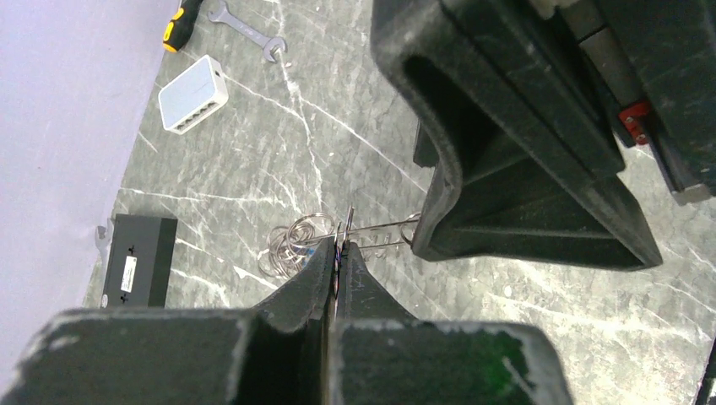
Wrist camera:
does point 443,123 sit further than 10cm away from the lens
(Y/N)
N.
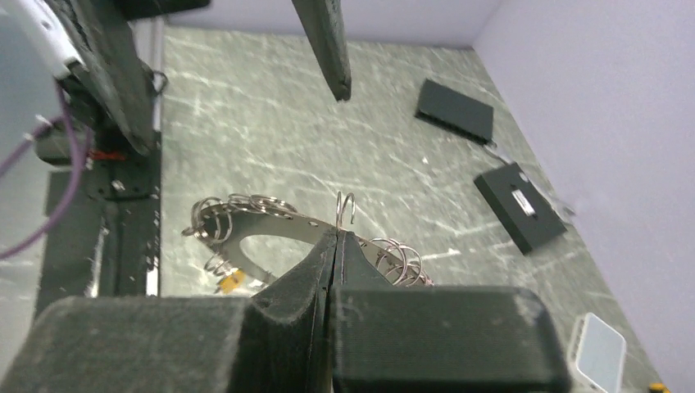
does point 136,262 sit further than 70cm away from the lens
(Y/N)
N.
